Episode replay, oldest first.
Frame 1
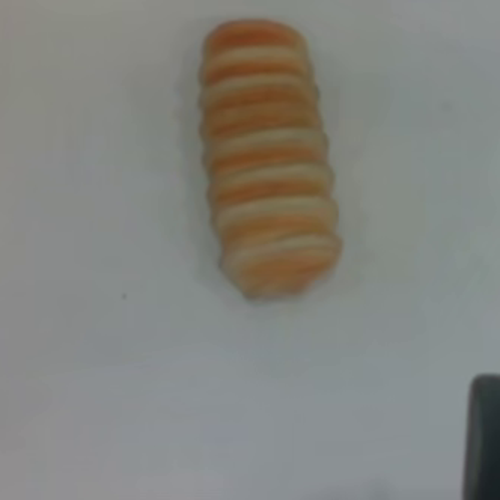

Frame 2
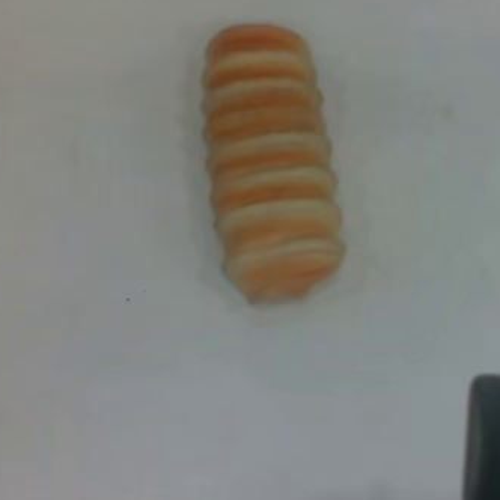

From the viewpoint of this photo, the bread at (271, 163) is 17.4 inches away.
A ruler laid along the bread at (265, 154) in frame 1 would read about 5.6 inches.
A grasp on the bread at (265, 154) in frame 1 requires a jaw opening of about 2.4 inches.
